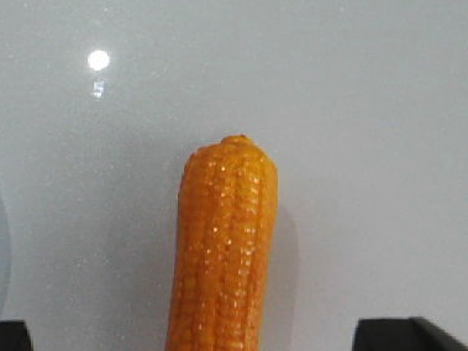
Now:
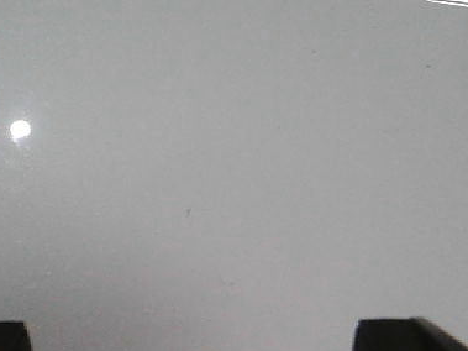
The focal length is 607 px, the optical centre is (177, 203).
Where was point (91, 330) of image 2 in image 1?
out of view
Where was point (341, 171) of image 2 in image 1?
out of view
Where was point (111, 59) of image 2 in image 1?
[187, 130]
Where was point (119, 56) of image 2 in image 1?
[198, 122]
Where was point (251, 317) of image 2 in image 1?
out of view
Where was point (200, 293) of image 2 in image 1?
out of view
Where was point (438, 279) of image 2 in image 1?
out of view
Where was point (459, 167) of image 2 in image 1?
out of view
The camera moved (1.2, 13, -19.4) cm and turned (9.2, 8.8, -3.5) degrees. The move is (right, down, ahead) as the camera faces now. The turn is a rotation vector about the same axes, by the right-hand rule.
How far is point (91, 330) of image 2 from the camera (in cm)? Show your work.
In image 1: out of view, so can't triangulate
Estimated depth ~ 40.9 cm
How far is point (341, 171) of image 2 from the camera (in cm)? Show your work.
In image 1: out of view, so can't triangulate
Estimated depth ~ 47.4 cm
